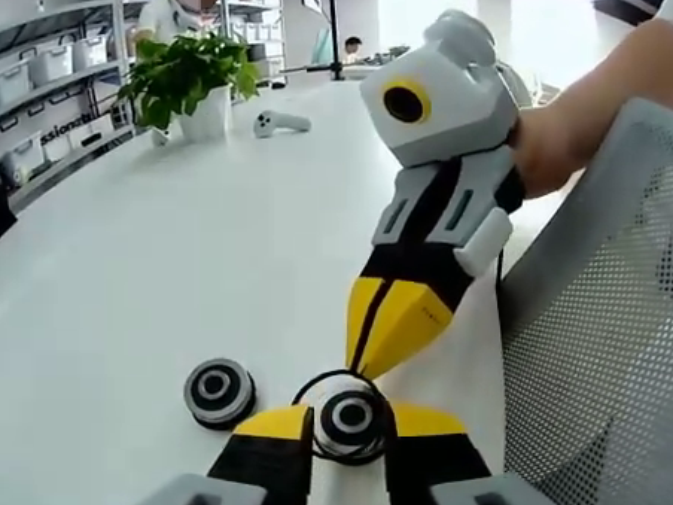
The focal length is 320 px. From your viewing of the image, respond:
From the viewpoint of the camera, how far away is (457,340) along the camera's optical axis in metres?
0.193

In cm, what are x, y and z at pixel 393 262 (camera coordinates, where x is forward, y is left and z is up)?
(15.4, -2.8, -0.5)

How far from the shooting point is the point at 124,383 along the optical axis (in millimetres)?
177

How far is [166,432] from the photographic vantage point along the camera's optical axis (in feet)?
0.490

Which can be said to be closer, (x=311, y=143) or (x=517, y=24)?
(x=311, y=143)

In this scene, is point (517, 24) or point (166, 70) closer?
point (166, 70)

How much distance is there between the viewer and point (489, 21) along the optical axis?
11.632 ft

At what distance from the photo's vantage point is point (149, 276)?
10.95 inches

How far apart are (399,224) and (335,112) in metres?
0.737

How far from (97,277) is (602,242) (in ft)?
1.536

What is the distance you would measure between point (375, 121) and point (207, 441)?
0.210m

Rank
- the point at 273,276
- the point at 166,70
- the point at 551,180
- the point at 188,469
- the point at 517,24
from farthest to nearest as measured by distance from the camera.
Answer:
the point at 517,24 → the point at 166,70 → the point at 273,276 → the point at 551,180 → the point at 188,469

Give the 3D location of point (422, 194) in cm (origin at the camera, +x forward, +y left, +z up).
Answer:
(17.4, -4.9, 3.4)

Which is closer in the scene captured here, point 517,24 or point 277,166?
point 277,166

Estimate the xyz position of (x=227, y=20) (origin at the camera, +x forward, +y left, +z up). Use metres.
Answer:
(2.585, 1.238, 2.508)

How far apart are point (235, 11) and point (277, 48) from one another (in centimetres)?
88.7

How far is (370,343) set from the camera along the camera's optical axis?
13.3 centimetres

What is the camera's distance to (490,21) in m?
3.536

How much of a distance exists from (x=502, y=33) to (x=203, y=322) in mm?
5543

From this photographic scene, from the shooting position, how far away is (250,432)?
8.2 cm

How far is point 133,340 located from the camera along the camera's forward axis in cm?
21.1

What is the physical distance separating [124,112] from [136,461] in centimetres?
296.3

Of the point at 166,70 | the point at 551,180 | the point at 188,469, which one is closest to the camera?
the point at 188,469
